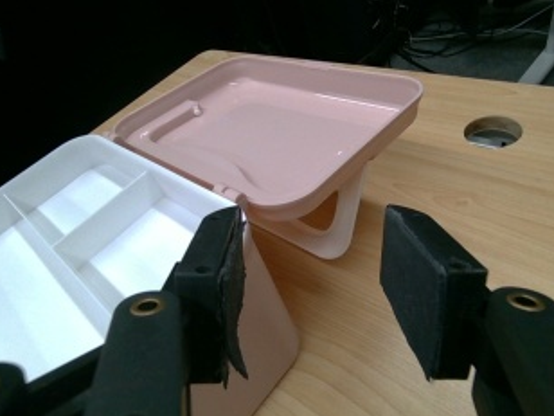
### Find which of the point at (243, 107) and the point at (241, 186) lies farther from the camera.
The point at (243, 107).

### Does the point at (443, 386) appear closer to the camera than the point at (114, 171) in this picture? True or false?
True.

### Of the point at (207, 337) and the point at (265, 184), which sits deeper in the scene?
The point at (265, 184).

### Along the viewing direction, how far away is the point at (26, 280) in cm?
25.1 cm.

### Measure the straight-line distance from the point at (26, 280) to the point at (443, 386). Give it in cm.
27.0 cm.

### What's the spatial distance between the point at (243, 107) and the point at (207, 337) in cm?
31.7 cm.

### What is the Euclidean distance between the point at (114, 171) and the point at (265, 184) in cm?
13.0 cm.

